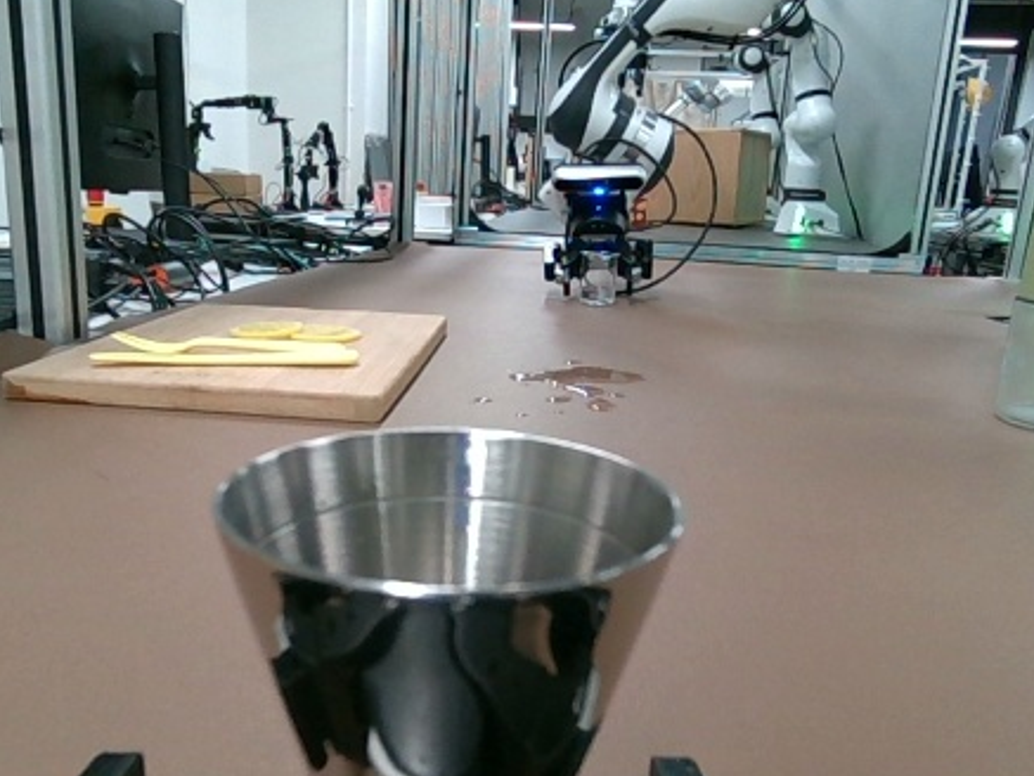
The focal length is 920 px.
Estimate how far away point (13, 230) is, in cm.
67.6
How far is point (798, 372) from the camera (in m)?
0.755
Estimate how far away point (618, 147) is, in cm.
128.1
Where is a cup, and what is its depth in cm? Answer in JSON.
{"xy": [446, 611], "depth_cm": 7.4}
